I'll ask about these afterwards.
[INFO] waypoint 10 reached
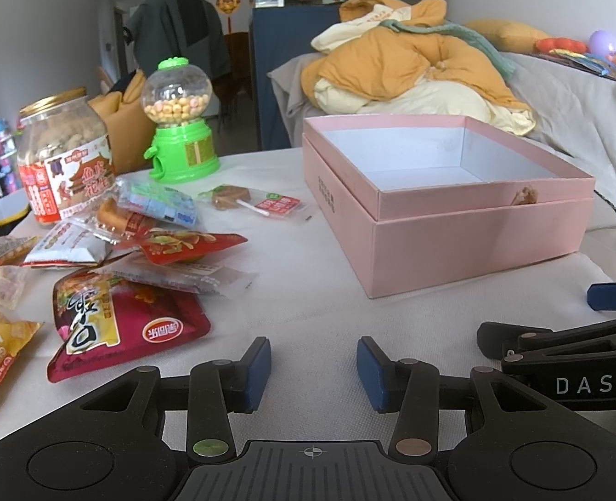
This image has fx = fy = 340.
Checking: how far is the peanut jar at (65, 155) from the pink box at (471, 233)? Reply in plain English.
distance from the peanut jar at (65, 155) to the pink box at (471, 233) is roughly 0.369 meters
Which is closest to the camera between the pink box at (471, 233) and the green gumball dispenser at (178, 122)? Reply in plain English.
Weighing the pink box at (471, 233) against the green gumball dispenser at (178, 122) for camera distance, the nearer is the pink box.
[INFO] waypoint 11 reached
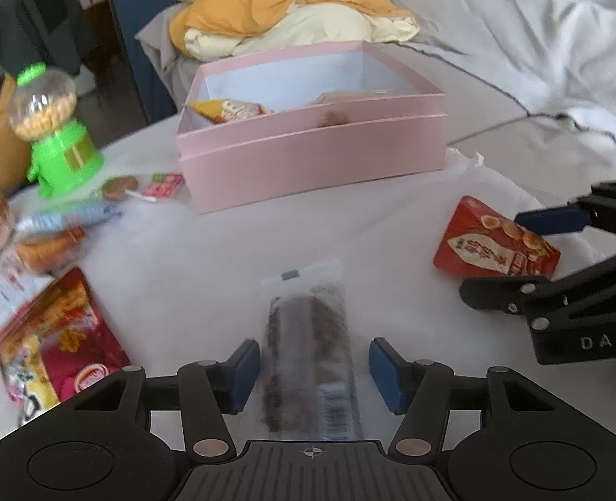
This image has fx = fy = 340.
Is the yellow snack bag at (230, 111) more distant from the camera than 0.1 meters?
Yes.
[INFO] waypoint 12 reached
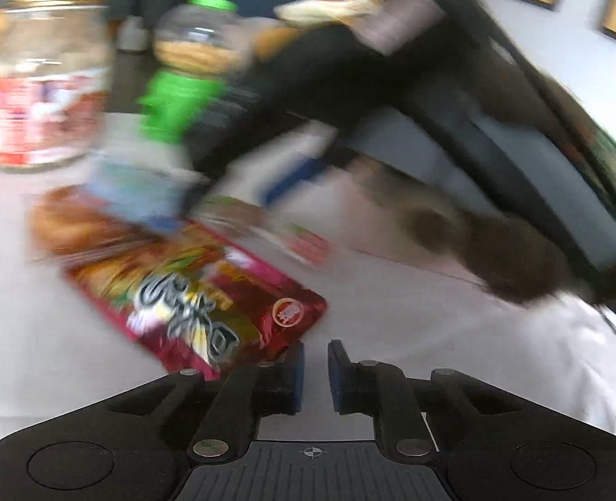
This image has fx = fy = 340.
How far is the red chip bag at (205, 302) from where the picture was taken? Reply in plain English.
The photo places the red chip bag at (205, 302) at a depth of 0.151 meters.
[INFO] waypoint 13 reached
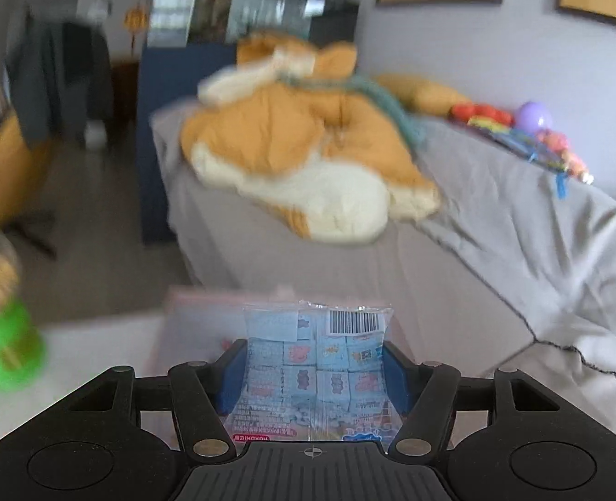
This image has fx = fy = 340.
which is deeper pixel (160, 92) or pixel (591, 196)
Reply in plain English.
Seen from the camera, of pixel (160, 92) and pixel (591, 196) the further one is pixel (160, 92).
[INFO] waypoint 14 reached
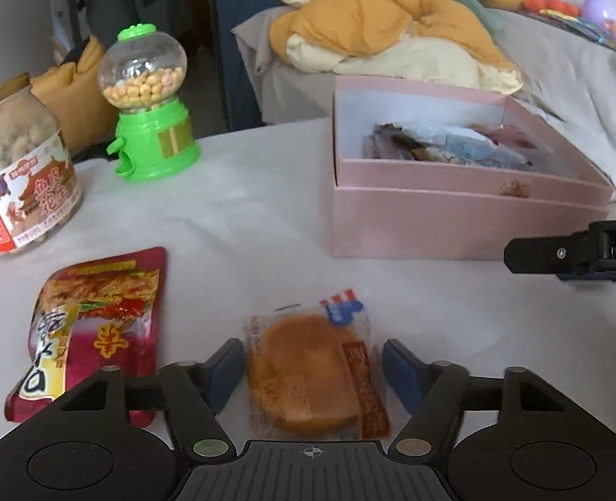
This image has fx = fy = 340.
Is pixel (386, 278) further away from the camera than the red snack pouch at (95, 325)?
Yes.
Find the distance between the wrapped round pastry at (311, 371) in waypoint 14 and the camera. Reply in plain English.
The wrapped round pastry at (311, 371) in waypoint 14 appears at a camera distance of 0.123 meters.
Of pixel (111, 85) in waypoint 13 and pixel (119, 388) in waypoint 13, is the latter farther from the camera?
No.
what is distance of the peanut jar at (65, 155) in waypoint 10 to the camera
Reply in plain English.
The estimated depth of the peanut jar at (65, 155) in waypoint 10 from the camera is 0.279 meters.
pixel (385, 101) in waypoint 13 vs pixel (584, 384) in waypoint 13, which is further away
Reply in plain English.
Of pixel (385, 101) in waypoint 13 and pixel (584, 384) in waypoint 13, the one farther from the camera is pixel (385, 101) in waypoint 13.
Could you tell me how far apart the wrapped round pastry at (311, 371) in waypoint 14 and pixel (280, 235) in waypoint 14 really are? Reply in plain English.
The Euclidean distance from the wrapped round pastry at (311, 371) in waypoint 14 to pixel (280, 235) in waypoint 14 measures 0.121 meters.
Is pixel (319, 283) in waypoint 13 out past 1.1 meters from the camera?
No.
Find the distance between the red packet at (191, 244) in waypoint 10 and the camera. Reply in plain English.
The camera is separated from the red packet at (191, 244) in waypoint 10 by 0.211 meters.
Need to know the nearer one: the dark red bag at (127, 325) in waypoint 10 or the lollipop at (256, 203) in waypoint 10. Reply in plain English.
When the dark red bag at (127, 325) in waypoint 10 and the lollipop at (256, 203) in waypoint 10 are compared by distance to the camera, the closer is the dark red bag.
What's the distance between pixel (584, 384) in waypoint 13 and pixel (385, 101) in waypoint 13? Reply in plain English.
In the real scene, pixel (584, 384) in waypoint 13 and pixel (385, 101) in waypoint 13 are separated by 0.905 meters, point to point.
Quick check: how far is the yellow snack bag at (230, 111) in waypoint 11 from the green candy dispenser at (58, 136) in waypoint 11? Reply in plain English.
The 3D distance between the yellow snack bag at (230, 111) in waypoint 11 and the green candy dispenser at (58, 136) in waypoint 11 comes to 0.214 meters.
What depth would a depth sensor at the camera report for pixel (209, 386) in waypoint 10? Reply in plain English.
The distance between the lens and pixel (209, 386) in waypoint 10 is 0.083 meters.
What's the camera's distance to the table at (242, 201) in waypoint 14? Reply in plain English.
The z-distance from the camera to the table at (242, 201) in waypoint 14 is 0.262 meters.
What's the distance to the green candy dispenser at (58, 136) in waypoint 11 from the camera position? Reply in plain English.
From where the picture was taken, the green candy dispenser at (58, 136) in waypoint 11 is about 0.284 meters away.
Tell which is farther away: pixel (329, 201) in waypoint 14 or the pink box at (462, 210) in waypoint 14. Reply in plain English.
Out of pixel (329, 201) in waypoint 14 and the pink box at (462, 210) in waypoint 14, the one further from the camera is pixel (329, 201) in waypoint 14.
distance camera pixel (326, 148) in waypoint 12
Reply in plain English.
The photo places pixel (326, 148) in waypoint 12 at a depth of 0.204 meters.
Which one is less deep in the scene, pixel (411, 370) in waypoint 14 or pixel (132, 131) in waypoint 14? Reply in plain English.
Checking pixel (411, 370) in waypoint 14 against pixel (132, 131) in waypoint 14, the one with less depth is pixel (411, 370) in waypoint 14.
